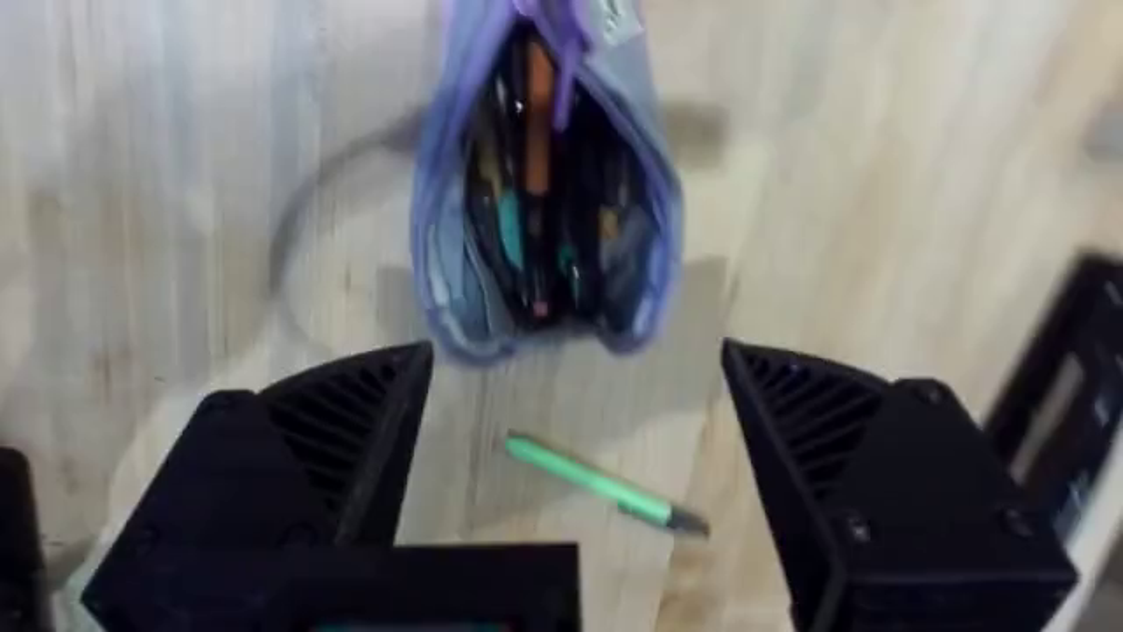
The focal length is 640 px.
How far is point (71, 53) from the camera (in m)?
0.295
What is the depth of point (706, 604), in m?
0.435
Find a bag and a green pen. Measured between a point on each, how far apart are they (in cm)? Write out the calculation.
Bag: at (548, 211), depth ≈ 29.3 cm
Green pen: at (637, 502), depth ≈ 40.0 cm
Gap in the image plane ≈ 17.4 cm
Depth gap = 40.0 - 29.3 = 10.7 cm
Total distance = sqrt(gap in the image plane^2 + depth gap^2) = sqrt(17.4^2 + 10.7^2) = 20.4 cm
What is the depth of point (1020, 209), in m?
0.361
